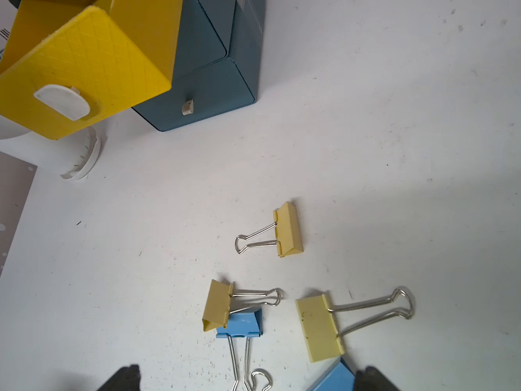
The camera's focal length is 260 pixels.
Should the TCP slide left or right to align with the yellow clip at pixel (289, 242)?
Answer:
Right
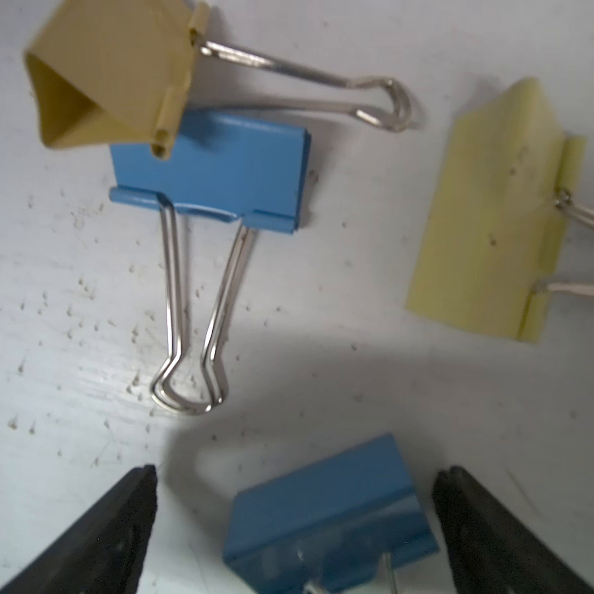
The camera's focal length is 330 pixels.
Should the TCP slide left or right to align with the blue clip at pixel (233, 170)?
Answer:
Left
